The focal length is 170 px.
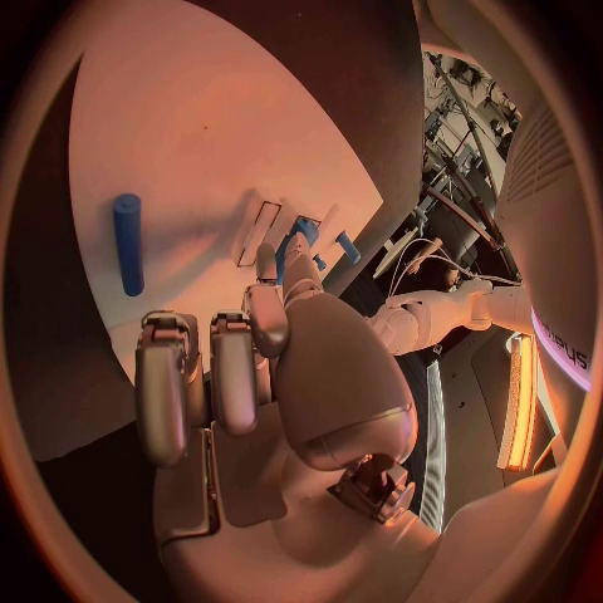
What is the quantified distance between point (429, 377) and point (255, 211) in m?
3.415

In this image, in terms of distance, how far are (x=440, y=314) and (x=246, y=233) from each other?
444 mm

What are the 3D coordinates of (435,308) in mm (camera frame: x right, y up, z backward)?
(332, -16, -325)

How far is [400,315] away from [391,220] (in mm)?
270

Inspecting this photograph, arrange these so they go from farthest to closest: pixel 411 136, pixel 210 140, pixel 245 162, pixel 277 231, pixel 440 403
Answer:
pixel 440 403 > pixel 411 136 > pixel 277 231 > pixel 245 162 > pixel 210 140

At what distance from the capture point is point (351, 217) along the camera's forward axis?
0.819 ft

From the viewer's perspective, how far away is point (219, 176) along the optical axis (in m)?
0.086

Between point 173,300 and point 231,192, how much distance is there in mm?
92

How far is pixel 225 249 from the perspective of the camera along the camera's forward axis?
0.132 m

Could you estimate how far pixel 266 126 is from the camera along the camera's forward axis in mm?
81

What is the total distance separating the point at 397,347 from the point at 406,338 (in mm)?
24

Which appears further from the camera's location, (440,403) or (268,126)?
(440,403)

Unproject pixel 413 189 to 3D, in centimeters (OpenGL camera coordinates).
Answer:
(33.8, 25.7, -37.8)

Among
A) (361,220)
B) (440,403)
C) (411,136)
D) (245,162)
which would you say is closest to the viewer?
(245,162)

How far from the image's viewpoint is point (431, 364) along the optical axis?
2.432 metres

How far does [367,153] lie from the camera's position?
16.1 centimetres

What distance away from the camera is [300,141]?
0.103 metres

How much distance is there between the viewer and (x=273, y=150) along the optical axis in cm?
9.6

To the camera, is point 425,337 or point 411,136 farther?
point 425,337

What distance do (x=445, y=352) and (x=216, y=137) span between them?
3603mm

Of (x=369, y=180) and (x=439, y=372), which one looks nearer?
(x=369, y=180)

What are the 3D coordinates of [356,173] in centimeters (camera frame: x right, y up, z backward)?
(7.1, 12.2, -17.5)

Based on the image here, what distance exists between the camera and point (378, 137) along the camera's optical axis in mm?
149
